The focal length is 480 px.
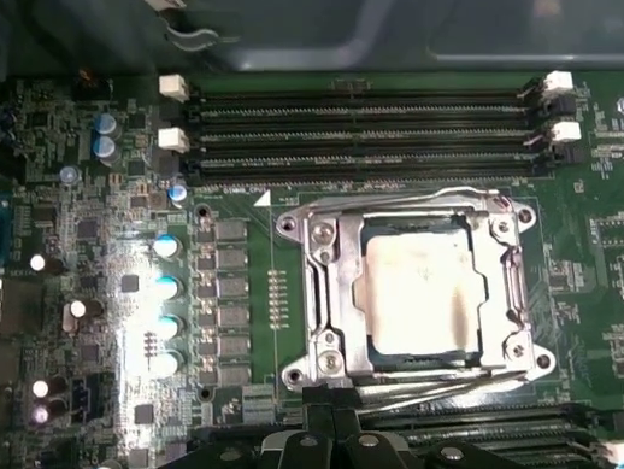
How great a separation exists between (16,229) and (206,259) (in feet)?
0.24

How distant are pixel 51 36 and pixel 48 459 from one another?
5.43 inches

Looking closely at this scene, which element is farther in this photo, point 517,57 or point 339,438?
point 517,57

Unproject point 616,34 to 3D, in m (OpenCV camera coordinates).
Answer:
(0.118, -0.077, 0.183)

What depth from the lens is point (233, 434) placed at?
16.8 cm

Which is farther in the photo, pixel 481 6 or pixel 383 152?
pixel 383 152

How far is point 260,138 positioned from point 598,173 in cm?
14.1

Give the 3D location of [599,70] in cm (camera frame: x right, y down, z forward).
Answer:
(12.6, -7.2, 20.8)

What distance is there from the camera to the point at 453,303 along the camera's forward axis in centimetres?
17.7

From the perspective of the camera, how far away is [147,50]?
0.17m

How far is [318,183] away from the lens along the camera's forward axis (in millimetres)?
188

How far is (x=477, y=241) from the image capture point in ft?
0.60

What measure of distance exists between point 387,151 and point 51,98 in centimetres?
13.5

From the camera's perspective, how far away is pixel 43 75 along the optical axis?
0.611 feet

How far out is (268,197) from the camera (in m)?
0.19

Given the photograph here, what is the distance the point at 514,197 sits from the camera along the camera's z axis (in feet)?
0.64

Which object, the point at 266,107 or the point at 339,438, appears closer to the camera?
the point at 339,438

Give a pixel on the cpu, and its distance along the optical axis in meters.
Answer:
(416,291), 0.177 meters
